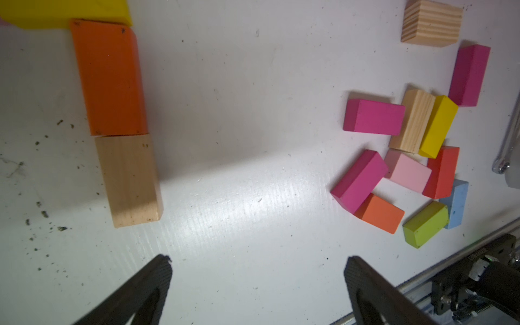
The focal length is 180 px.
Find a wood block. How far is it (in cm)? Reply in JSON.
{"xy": [127, 160], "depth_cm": 12.0}
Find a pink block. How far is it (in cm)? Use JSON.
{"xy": [353, 190], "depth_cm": 18.1}
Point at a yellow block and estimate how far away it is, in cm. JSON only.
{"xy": [445, 107], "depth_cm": 19.8}
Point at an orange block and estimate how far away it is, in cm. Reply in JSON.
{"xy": [105, 43], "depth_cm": 10.5}
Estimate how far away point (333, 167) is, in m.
0.187
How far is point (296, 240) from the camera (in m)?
0.191
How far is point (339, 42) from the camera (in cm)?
16.3
